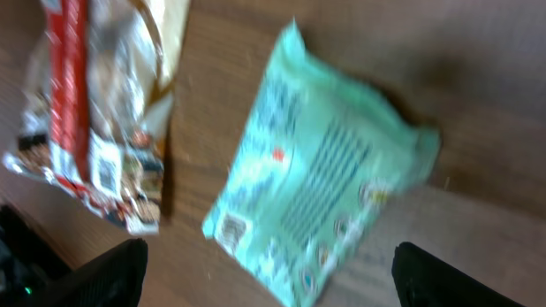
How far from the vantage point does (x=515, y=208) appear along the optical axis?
0.350 ft

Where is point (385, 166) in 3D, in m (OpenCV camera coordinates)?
(0.037, 0.004, 0.095)

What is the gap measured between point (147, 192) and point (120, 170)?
0.022m

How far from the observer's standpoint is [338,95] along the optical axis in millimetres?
103

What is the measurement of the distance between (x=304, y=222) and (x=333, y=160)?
1.33 inches

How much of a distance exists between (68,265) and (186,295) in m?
0.192

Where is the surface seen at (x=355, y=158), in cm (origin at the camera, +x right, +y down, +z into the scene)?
(2.9, 0.2, 10.0)

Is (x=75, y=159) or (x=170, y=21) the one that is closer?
(x=170, y=21)

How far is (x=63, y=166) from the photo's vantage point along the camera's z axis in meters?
0.190

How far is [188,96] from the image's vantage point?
175 millimetres

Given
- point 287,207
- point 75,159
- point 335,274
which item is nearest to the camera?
point 287,207

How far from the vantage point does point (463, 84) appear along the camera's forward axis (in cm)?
10.6

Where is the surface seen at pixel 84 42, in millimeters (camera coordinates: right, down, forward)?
(-111, -65, 166)

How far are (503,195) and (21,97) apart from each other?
394mm

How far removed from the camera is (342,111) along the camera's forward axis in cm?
10.1

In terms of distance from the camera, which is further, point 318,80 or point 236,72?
point 236,72

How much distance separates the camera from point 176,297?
22.7 cm

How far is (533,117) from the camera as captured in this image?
99mm

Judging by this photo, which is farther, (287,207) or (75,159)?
(75,159)

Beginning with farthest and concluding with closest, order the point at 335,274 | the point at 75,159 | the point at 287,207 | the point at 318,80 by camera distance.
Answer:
the point at 75,159
the point at 335,274
the point at 287,207
the point at 318,80

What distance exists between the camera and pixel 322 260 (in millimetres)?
119

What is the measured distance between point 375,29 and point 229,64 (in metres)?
0.077

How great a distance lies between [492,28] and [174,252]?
0.224 meters
